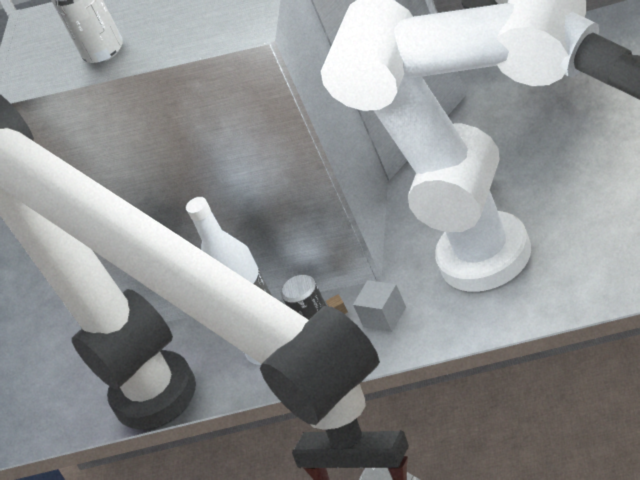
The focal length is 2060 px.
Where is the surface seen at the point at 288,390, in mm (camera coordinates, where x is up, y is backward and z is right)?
(-184, -2517, -38)

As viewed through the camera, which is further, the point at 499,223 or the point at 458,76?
the point at 458,76

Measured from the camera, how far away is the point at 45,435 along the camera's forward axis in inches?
123.01

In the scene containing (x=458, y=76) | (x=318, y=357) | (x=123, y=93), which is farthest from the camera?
(x=458, y=76)

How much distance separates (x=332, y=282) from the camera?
3.13 meters

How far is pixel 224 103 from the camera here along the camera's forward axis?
2897 millimetres

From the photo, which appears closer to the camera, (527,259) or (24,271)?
(527,259)

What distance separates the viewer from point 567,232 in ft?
10.04

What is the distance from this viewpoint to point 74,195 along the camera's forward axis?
2.72m

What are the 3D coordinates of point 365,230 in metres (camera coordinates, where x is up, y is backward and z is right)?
(0.014, -3.086, 0.068)

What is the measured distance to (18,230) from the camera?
2.89m

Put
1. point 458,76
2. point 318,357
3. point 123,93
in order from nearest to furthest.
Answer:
point 318,357 < point 123,93 < point 458,76

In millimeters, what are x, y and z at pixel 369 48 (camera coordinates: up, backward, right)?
(257, -2766, 66)

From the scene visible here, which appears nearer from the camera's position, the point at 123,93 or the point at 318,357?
the point at 318,357

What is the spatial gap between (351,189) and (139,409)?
17.77 inches

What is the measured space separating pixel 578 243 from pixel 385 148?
1.243ft

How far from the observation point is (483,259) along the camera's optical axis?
302.4 cm

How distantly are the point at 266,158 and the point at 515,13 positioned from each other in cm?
42.5

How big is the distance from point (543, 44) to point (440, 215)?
312 millimetres

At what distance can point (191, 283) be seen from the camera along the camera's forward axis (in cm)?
261.0

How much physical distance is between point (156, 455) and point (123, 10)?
1544 mm

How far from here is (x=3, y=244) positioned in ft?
11.47

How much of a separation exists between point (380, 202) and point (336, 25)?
297 mm
